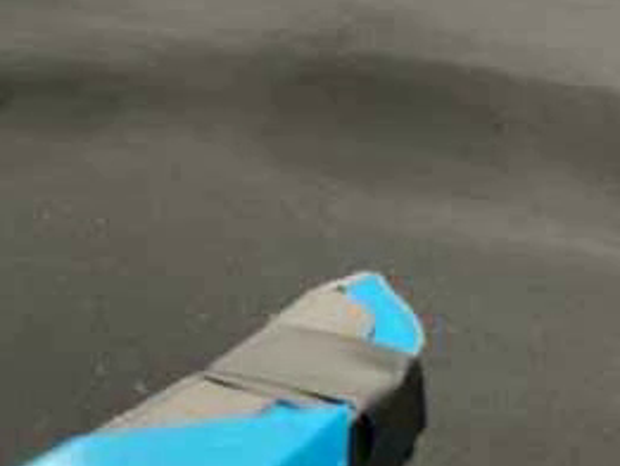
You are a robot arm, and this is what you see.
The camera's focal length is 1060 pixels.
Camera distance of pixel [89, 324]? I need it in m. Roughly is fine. 0.35 meters or so.
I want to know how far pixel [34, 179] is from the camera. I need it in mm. Approximately 427 millimeters.
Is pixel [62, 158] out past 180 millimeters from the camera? yes
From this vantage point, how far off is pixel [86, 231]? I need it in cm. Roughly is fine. About 40 centimeters from the camera.
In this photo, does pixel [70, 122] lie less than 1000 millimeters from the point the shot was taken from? yes
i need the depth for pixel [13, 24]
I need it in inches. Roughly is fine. 22 inches.
